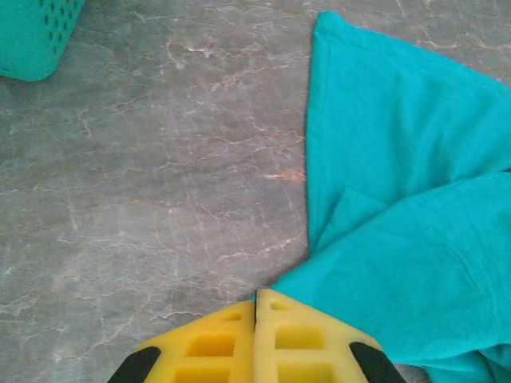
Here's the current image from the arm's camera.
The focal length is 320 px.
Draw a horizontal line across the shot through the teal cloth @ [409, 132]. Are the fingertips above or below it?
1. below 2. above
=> 1. below
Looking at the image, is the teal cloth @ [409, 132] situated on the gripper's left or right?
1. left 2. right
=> 2. right
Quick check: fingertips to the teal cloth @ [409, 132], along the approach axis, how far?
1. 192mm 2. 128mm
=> 1. 192mm
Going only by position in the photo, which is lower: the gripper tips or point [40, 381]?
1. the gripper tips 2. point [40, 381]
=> 2. point [40, 381]
